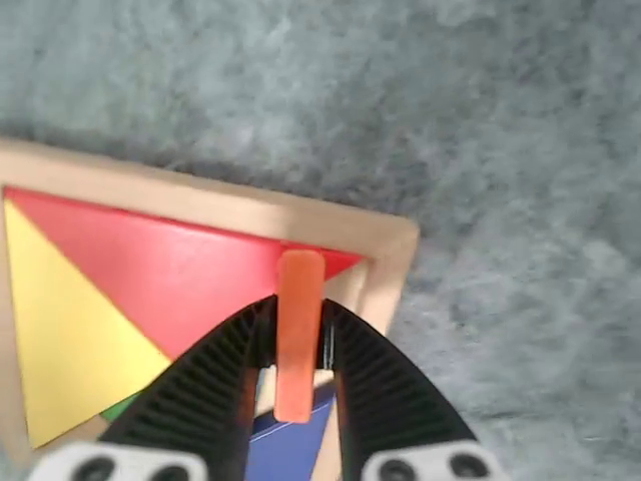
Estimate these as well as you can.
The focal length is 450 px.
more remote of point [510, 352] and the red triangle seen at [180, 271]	Point [510, 352].
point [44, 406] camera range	5.9 inches.
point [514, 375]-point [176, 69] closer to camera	Point [176, 69].
